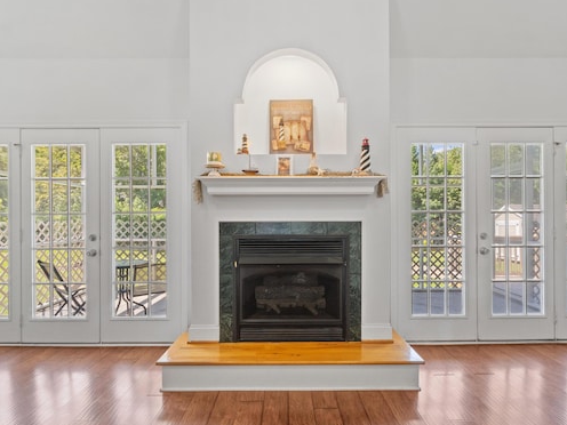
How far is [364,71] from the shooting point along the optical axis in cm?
329

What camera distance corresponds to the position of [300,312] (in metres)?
3.37

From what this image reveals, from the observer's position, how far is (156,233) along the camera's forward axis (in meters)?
4.04

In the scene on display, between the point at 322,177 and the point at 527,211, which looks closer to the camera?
the point at 322,177

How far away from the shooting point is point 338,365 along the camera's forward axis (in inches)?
112

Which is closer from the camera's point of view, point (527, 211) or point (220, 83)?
point (220, 83)

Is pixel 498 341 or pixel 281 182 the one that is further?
pixel 498 341

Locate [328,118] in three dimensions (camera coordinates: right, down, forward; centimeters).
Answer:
(41, -84, 353)

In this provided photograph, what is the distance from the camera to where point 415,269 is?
157 inches

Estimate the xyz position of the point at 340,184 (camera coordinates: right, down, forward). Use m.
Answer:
(0.45, -0.22, 3.14)

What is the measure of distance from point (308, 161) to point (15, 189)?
3021 mm

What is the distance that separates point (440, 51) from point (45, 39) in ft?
12.5

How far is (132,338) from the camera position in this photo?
157 inches

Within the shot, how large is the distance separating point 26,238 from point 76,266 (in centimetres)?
57

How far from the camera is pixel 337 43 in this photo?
10.9 ft

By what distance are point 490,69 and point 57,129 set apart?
4422 millimetres

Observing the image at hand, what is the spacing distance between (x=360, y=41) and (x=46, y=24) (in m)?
2.87

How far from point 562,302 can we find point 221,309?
11.3ft

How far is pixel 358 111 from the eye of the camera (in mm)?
3287

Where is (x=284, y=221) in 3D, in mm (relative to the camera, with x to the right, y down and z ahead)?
(7, 72, 3289)

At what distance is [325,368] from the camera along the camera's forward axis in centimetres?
287
